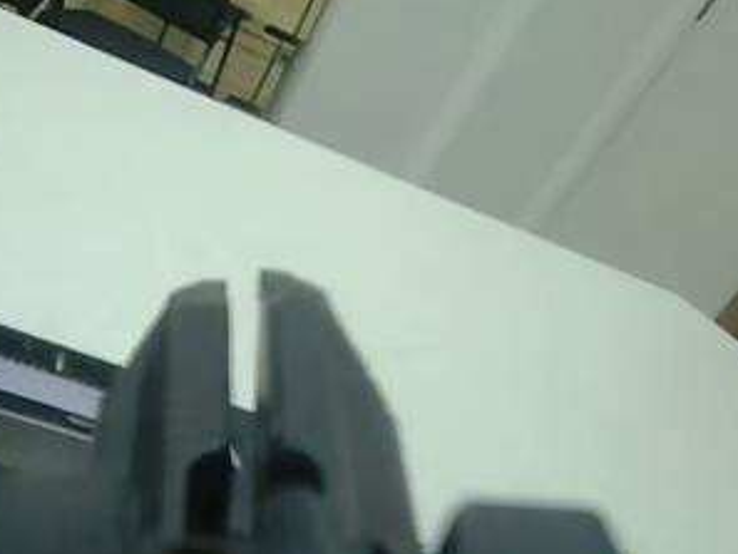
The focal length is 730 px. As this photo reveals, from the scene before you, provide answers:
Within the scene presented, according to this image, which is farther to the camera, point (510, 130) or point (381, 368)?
point (510, 130)

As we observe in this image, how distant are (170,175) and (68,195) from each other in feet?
0.34

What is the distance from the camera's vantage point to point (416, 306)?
0.46m

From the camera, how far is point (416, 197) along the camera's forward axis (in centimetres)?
74.5

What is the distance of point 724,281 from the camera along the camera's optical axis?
8.051ft

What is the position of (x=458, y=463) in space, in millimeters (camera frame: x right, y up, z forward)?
(37, -78, 309)

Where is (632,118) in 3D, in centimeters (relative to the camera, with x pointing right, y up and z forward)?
(96.8, 58.6, 305.8)

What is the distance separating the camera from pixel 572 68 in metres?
3.05

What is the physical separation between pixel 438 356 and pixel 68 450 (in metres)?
0.27

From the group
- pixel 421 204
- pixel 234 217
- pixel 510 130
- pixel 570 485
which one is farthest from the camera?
pixel 510 130

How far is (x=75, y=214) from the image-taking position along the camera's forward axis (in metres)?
0.32

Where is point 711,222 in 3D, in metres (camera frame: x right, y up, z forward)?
(1.064, 0.161, 2.578)

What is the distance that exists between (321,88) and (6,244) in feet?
8.75

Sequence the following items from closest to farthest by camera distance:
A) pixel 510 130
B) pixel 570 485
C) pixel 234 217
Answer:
1. pixel 570 485
2. pixel 234 217
3. pixel 510 130

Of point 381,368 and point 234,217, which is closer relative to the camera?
point 381,368

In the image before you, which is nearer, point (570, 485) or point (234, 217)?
point (570, 485)

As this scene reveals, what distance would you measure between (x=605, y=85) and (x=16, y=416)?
10.467 feet

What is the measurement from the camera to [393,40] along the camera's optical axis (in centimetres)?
283.9

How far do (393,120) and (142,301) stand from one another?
2756 millimetres

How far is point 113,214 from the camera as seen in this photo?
13.58 inches

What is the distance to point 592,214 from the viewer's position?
3.02 metres

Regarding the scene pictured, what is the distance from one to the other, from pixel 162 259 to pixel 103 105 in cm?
20.7

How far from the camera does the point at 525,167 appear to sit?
3.18 m
